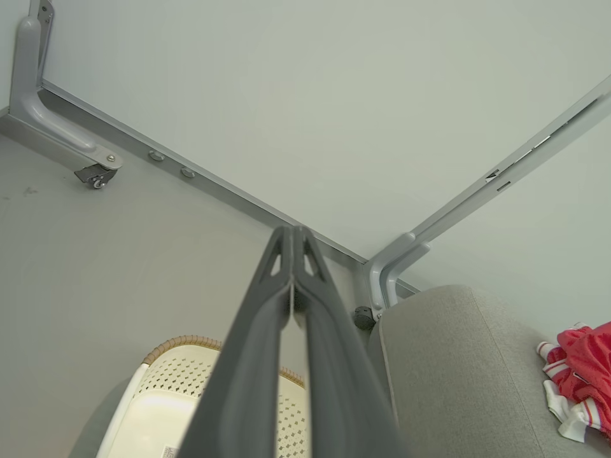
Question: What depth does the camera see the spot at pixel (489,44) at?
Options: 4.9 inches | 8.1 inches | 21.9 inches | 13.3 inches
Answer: 21.9 inches

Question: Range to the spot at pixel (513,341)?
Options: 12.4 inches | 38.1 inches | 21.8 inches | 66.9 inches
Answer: 21.8 inches

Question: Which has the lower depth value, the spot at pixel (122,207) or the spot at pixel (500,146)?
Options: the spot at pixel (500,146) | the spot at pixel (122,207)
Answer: the spot at pixel (122,207)

